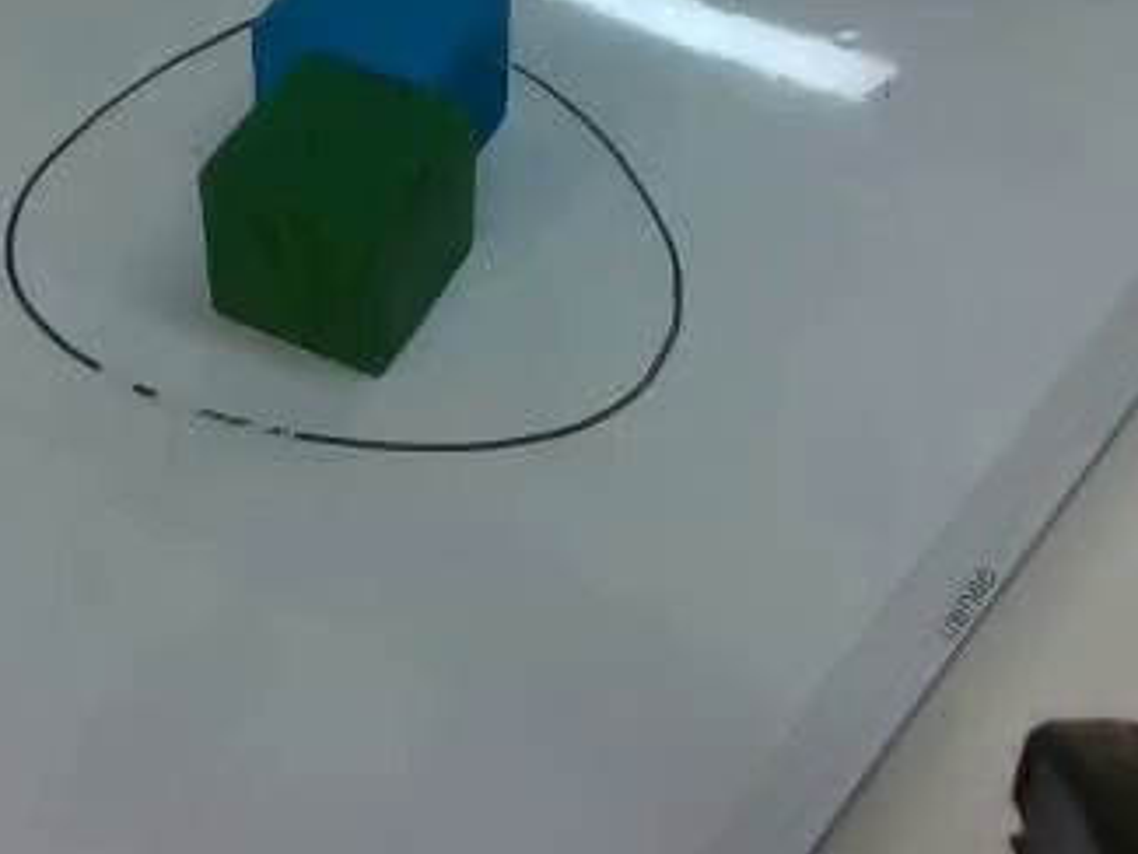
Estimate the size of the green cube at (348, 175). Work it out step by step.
Actual span: about 6.8 cm
Opposite edges: (284, 341), (385, 80)
Span in the image = sqrt((385 - 284)^2 + (341 - 80)^2) = 280 px
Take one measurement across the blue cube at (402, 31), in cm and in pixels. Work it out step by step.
Actual span: about 6.3 cm
Opposite edges: (269, 4), (506, 53)
Span in the image = sqrt((506 - 269)^2 + (53 - 4)^2) = 242 px
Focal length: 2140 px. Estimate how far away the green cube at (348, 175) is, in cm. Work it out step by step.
Depth = focal length * actual span / span in the image = 2140 * 6.8 / 280 = 52.0 cm
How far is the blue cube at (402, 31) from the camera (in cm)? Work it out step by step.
Depth = focal length * actual span / span in the image = 2140 * 6.3 / 242 = 55.7 cm
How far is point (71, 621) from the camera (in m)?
0.475
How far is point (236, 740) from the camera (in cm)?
45.2
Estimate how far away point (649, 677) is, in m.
0.457
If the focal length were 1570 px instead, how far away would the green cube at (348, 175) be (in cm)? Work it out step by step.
Depth = focal length * actual span / span in the image = 1570 * 6.8 / 280 = 38.1 cm
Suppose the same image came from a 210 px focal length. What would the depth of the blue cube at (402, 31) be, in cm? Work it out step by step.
Depth = focal length * actual span / span in the image = 210 * 6.3 / 242 = 5.5 cm
